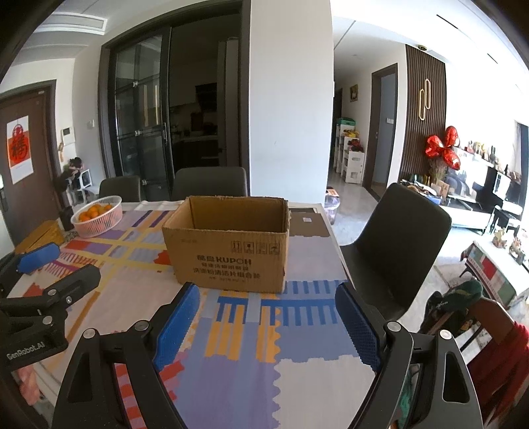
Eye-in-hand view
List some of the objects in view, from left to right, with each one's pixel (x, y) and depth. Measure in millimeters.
pink plastic basket: [98, 225], 563 mm
dark gray chair: [128, 187], 868 mm
dark gray chair: [222, 181], 903 mm
brown cardboard box: [236, 244], 337 mm
flat brown cardboard: [305, 224], 655 mm
trash bin: [332, 202], 2046 mm
white storage shelf: [352, 162], 3264 mm
dark gray chair: [404, 235], 626 mm

